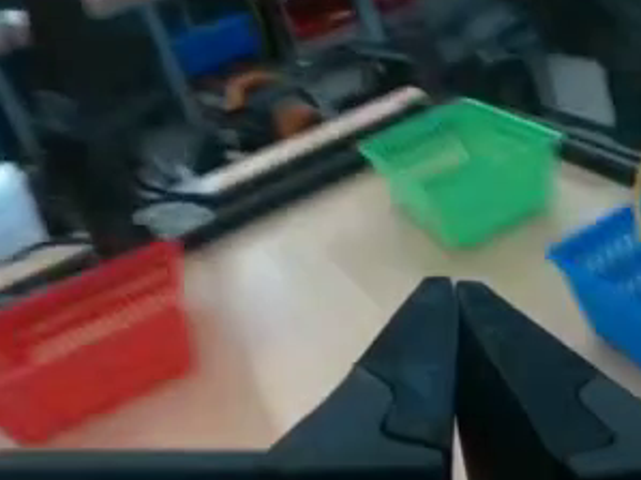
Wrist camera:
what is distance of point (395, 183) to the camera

roughly 55.2 centimetres

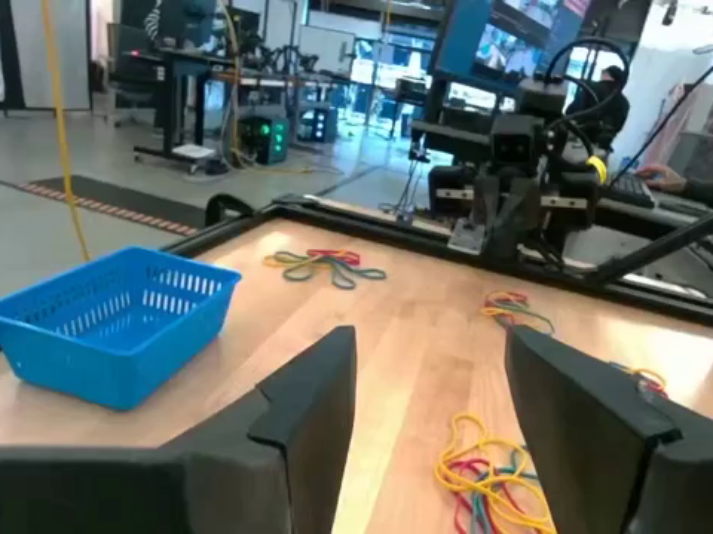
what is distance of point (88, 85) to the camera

roughly 501.2 centimetres

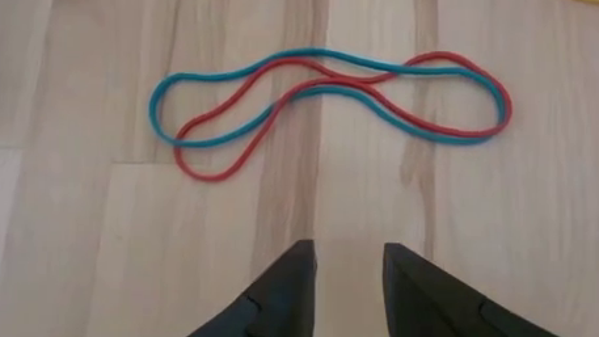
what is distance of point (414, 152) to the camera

roughly 16.9 centimetres

